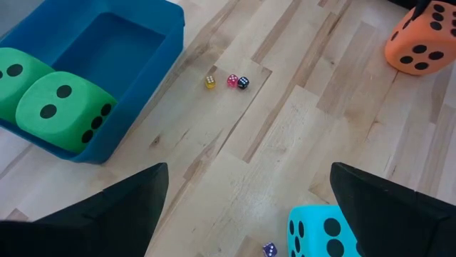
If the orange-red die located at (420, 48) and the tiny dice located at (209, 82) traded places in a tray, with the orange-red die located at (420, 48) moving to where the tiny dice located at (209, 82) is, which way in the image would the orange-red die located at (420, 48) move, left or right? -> left
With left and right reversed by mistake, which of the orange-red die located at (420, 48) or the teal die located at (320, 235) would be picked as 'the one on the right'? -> the teal die
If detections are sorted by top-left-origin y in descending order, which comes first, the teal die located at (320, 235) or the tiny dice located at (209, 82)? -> the teal die
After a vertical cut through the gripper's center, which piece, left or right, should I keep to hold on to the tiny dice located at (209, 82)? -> left
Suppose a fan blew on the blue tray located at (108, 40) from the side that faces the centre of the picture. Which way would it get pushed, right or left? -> left
